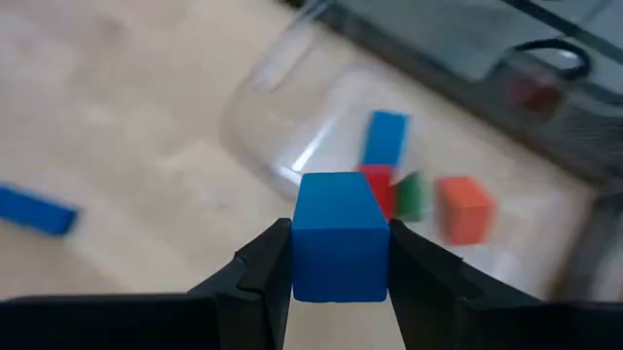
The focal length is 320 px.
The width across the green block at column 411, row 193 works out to 1.9 cm.
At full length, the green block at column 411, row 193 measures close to 3.5 cm.
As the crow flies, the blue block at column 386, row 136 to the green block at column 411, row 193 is 5.6 cm.
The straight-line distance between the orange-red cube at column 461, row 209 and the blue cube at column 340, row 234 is 18.9 cm.
